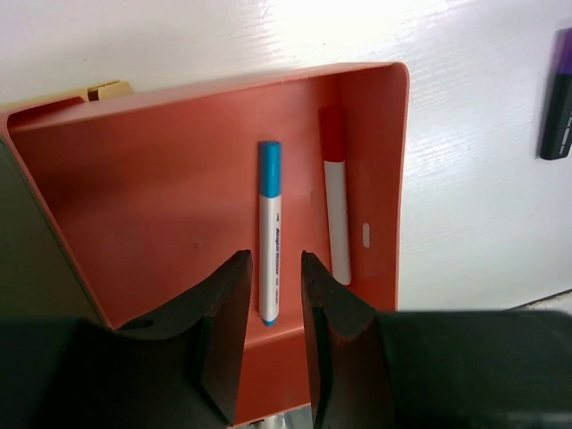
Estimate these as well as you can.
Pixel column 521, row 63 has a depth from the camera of 0.274 m.
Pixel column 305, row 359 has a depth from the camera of 0.237 m.
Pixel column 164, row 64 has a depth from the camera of 0.234 m.
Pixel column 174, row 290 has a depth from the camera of 0.222 m.
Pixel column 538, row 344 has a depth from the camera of 0.032 m.
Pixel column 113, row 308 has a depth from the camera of 0.216 m.
